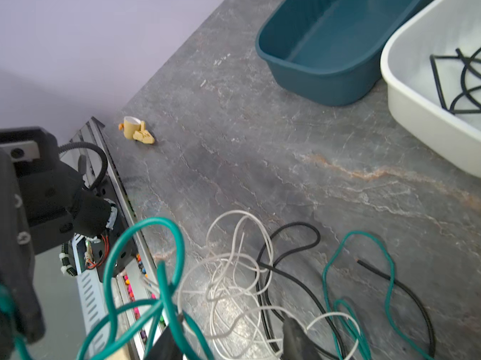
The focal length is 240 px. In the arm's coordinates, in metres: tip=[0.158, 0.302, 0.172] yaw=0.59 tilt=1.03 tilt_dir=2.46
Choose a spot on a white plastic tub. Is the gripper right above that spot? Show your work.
White plastic tub: pixel (450, 25)
Where the gripper would land: (307, 331)
Error right in the picture ≈ 0.185 m
Error up in the picture ≈ 0.250 m
Picture right, in the arm's axes = (cos(yaw), sin(yaw)) = (cos(0.59), sin(0.59)) = (0.831, 0.556)
Picture up, in the arm's axes = (-sin(yaw), cos(yaw)) = (-0.556, 0.831)
Move = error right × picture right + error up × picture up = 0.185 × (0.831, 0.556) + 0.250 × (-0.556, 0.831) = (0.015, 0.311) m
Target = tip + move = (0.158, 0.302) + (0.015, 0.311) = (0.173, 0.613) m
Distance to move = √(0.015² + 0.311²) = 0.311 m
Lined up (within 0.02 m)? 0.311 ≥ 0.02, so no
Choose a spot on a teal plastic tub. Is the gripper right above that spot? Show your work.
Teal plastic tub: pixel (322, 39)
Where the gripper would land: (307, 331)
Error right in the picture ≈ 0.077 m
Error up in the picture ≈ 0.356 m
Picture right, in the arm's axes = (cos(yaw), sin(yaw)) = (cos(0.59), sin(0.59)) = (0.831, 0.556)
Picture up, in the arm's axes = (-sin(yaw), cos(yaw)) = (-0.556, 0.831)
Move = error right × picture right + error up × picture up = 0.077 × (0.831, 0.556) + 0.356 × (-0.556, 0.831) = (-0.134, 0.339) m
Target = tip + move = (0.158, 0.302) + (-0.134, 0.339) = (0.024, 0.641) m
Distance to move = √((-0.134)² + 0.339²) = 0.365 m
Lined up (within 0.02 m)? 0.365 ≥ 0.02, so no
